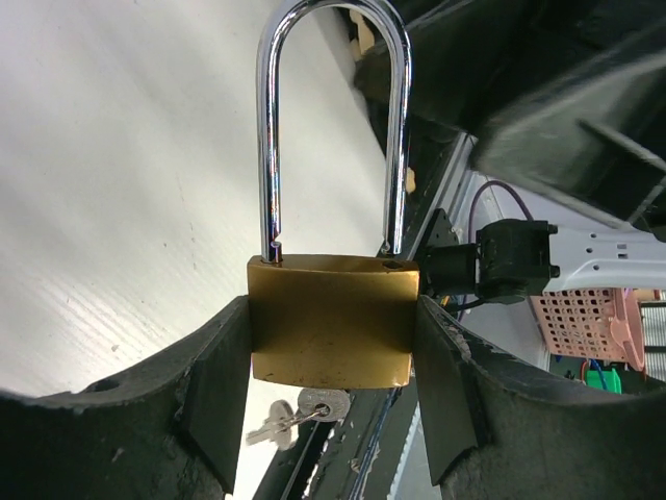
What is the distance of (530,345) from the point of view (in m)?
0.84

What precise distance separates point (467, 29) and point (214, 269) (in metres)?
0.22

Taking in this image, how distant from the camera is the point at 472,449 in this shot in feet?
0.25

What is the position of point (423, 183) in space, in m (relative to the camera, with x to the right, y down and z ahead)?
(0.113, -0.088, 0.549)

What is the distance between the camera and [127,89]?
256 millimetres

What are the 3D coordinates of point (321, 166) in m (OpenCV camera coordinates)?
(-0.018, -0.081, 0.396)

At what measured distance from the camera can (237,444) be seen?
11.4 centimetres

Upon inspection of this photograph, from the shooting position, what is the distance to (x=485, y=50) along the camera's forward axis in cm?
15.8

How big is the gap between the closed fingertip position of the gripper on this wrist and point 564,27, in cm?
14.1

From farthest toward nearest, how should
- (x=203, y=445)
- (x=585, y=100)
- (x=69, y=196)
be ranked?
(x=69, y=196)
(x=585, y=100)
(x=203, y=445)

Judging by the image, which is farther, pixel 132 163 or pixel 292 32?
pixel 292 32

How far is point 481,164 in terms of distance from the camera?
102 mm

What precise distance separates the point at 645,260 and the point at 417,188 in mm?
258

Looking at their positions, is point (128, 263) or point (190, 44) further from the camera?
point (190, 44)

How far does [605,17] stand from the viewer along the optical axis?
5.89 inches

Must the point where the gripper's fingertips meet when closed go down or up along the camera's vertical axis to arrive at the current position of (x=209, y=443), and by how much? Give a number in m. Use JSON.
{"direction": "down", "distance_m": 0.024}

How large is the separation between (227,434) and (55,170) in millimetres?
195

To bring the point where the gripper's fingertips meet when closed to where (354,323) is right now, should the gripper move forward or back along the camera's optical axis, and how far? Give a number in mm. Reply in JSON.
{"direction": "back", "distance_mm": 19}

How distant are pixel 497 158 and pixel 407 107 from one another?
0.03 m

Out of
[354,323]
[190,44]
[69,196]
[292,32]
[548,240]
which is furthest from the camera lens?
[548,240]

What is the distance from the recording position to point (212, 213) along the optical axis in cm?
29.5

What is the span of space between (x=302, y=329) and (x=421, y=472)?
415mm

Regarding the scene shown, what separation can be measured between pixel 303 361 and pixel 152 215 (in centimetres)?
17.7

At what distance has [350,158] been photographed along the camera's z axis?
435 mm

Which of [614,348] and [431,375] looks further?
[614,348]

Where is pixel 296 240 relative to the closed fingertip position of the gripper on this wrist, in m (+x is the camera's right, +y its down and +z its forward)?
(-0.036, -0.027, 0.208)

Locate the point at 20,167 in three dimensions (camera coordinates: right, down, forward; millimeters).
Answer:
(-165, -42, 208)
